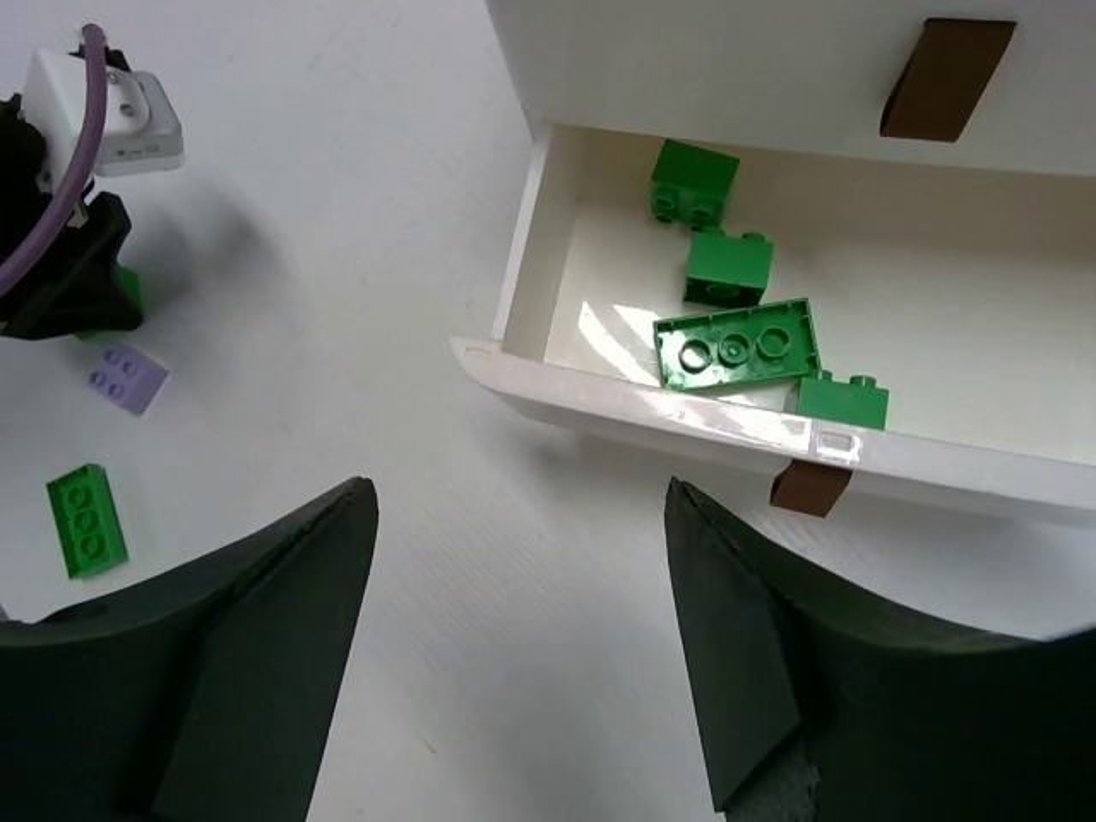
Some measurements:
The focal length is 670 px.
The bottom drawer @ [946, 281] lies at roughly 27.8 cm from the camera.
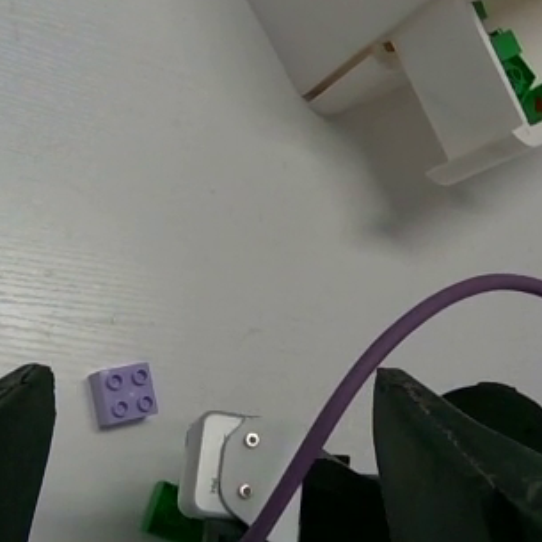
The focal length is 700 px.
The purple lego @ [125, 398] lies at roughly 40.8 cm from the camera.
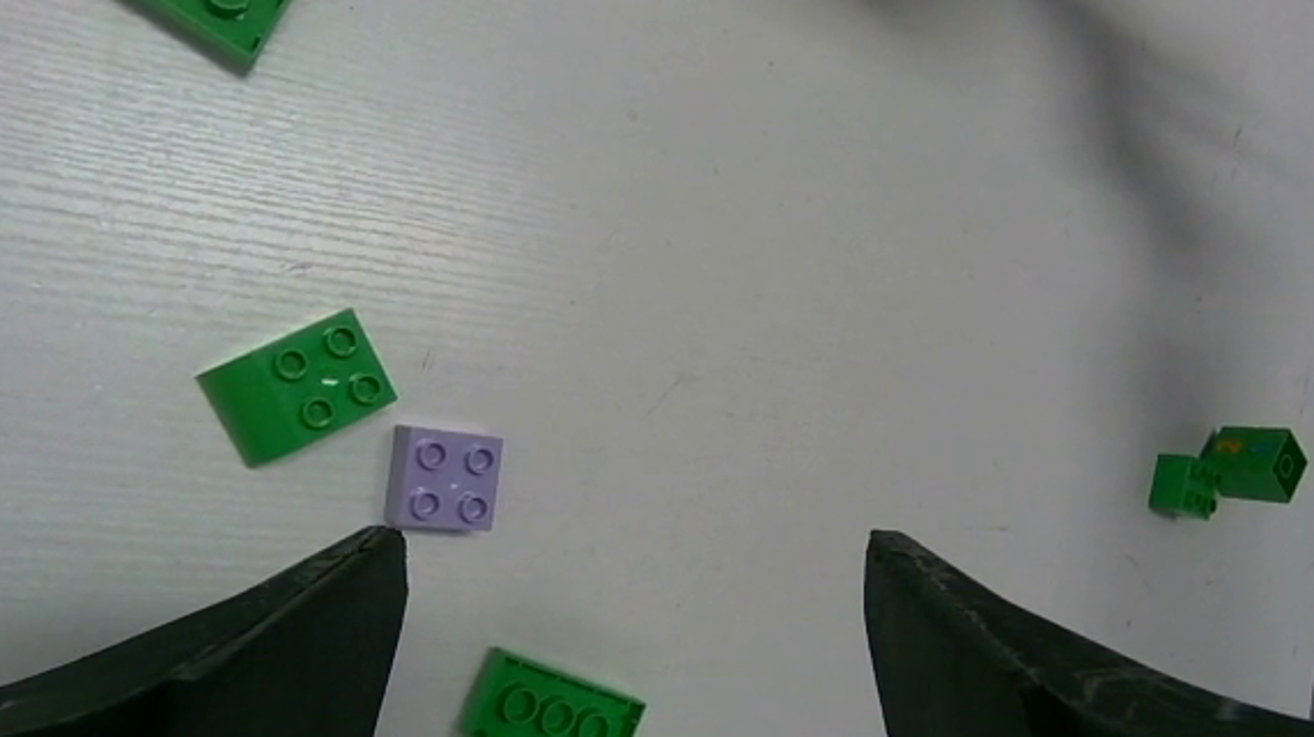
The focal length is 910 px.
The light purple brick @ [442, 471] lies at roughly 29.0 cm from the camera.
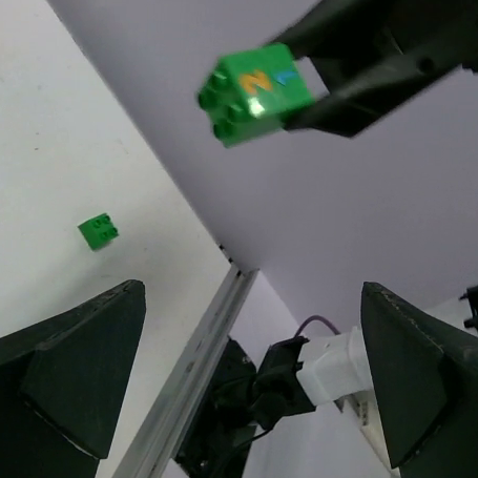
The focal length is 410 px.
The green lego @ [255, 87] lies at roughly 17.6 cm from the camera.
